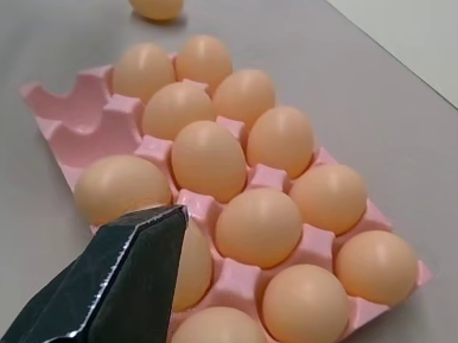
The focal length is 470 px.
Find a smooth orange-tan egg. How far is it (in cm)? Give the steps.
Location: (259, 227)
Opposite edges: (219, 217), (301, 236)
Size in the image = √((301 - 219)² + (236 - 217)²) = 84 px
Actual size ≈ 4.2 cm
Depth = focal length · actual size / size in the image = 470 · 4.2 / 84 = 23.5 cm
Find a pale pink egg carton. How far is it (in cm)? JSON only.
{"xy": [93, 132], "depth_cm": 27.5}
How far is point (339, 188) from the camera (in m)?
0.25
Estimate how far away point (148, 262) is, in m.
0.08
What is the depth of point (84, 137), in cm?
27.2
